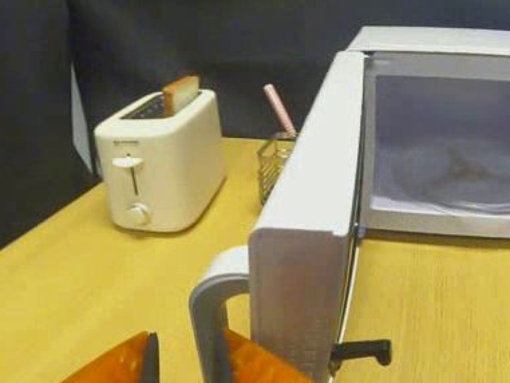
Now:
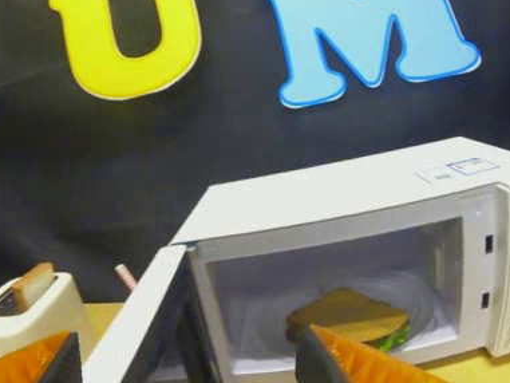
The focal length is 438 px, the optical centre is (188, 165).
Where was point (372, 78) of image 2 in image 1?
out of view
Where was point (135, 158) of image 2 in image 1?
[288, 2]
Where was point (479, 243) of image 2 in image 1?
out of view
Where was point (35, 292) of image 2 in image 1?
[181, 101]
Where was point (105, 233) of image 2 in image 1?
[241, 65]
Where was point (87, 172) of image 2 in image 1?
[236, 10]
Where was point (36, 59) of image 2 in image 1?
out of view
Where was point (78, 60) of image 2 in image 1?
out of view
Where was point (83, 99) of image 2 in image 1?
out of view
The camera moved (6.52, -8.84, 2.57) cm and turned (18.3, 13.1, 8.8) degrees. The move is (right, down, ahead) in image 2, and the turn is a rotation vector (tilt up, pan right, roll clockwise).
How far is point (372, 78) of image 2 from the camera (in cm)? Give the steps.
In image 1: out of view, so can't triangulate
Depth ≈ 66.9 cm
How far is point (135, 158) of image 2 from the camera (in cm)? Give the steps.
In image 1: (288, 2)
Lens distortion: too large to triangulate
Depth ≈ 82.3 cm
